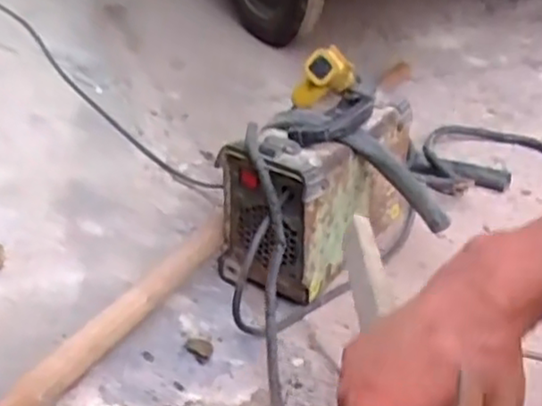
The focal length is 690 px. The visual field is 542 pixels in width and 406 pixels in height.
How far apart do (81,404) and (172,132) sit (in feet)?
2.518

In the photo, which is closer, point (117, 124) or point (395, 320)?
point (395, 320)

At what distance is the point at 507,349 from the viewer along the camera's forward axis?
0.317 meters

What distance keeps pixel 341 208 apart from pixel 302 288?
0.114 meters

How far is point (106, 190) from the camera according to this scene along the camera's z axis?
1.092 m

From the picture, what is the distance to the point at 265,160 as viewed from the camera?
81.4 cm

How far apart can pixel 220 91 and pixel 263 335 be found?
768mm

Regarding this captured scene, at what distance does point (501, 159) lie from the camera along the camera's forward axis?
1230 millimetres

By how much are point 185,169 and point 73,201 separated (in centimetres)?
24.0

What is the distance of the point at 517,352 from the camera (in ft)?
1.045

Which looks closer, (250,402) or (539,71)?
(250,402)

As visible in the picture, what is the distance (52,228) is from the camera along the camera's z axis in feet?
3.135

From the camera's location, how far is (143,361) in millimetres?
758

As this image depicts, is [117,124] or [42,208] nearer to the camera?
[42,208]

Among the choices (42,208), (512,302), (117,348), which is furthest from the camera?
(42,208)

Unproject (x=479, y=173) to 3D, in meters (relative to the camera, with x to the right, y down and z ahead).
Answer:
(0.356, -0.050, 1.167)

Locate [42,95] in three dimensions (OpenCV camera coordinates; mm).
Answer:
(-443, -211, 1382)

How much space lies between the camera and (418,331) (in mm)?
333

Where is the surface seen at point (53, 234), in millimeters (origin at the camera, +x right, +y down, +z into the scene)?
(-285, 41, 937)

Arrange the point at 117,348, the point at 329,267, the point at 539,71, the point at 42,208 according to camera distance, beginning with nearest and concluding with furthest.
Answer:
the point at 117,348 → the point at 329,267 → the point at 42,208 → the point at 539,71

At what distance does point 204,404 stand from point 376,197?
1.326ft

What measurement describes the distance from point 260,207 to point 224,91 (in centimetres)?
68.2

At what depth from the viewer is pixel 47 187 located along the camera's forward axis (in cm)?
107.7
